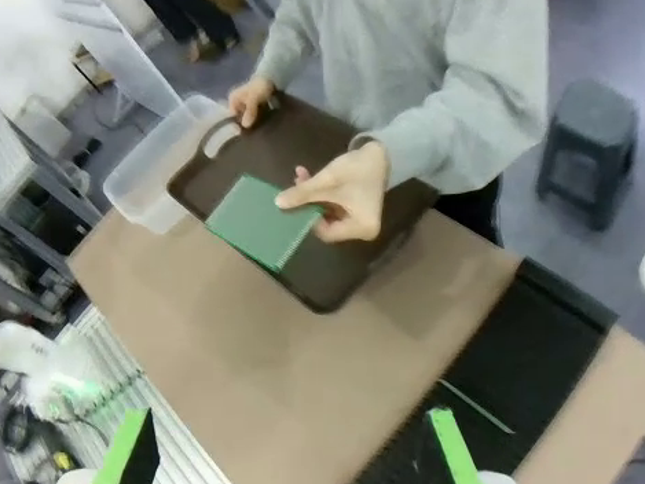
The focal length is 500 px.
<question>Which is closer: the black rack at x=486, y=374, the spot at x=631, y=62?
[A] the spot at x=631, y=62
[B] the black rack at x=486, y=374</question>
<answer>[B] the black rack at x=486, y=374</answer>
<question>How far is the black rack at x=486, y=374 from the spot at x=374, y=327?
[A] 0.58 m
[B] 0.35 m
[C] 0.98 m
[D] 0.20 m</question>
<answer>[D] 0.20 m</answer>
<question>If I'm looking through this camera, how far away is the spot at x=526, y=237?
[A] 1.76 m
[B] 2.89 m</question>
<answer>[A] 1.76 m</answer>
